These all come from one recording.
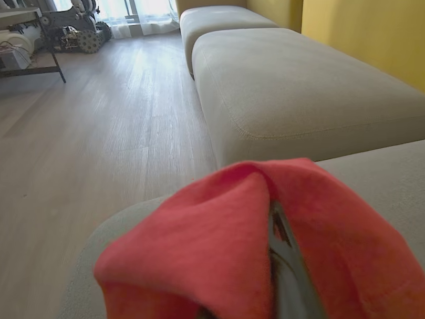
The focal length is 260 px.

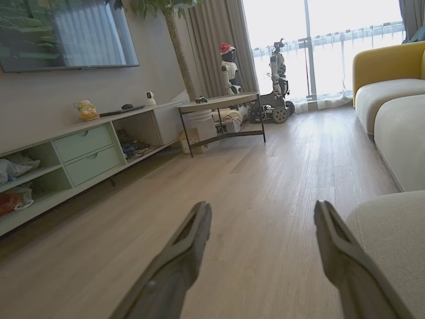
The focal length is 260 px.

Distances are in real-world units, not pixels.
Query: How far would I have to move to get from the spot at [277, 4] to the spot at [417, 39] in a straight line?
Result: 1869 millimeters
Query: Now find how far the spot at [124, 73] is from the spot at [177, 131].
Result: 727 millimeters
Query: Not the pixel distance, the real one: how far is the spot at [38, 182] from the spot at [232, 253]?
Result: 1401 millimeters
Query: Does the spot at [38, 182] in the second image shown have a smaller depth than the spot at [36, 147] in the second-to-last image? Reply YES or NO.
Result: NO
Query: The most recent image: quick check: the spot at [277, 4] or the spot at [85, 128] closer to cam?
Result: the spot at [85, 128]
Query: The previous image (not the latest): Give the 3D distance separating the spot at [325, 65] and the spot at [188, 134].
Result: 671 millimeters
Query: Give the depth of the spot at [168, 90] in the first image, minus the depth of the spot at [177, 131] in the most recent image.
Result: -889 millimeters
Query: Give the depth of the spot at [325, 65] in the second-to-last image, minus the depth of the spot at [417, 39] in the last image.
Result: -1868 millimeters
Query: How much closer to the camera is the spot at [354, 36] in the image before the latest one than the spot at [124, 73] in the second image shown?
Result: 1737 millimeters
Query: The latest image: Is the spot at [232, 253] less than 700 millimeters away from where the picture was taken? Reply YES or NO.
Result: NO
